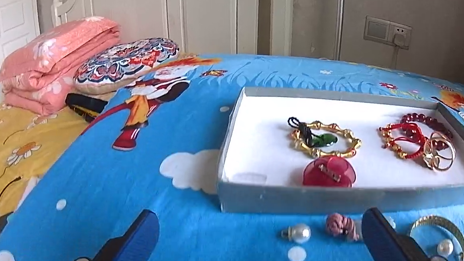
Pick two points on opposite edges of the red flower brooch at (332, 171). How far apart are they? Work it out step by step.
Actual span: about 4.3 cm
Opposite edges: (303, 170), (355, 172)
Apparent span = sqrt((355 - 303)^2 + (172 - 170)^2) = 52 px
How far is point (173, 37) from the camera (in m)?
0.935
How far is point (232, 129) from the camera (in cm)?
23.3
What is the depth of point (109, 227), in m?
0.162
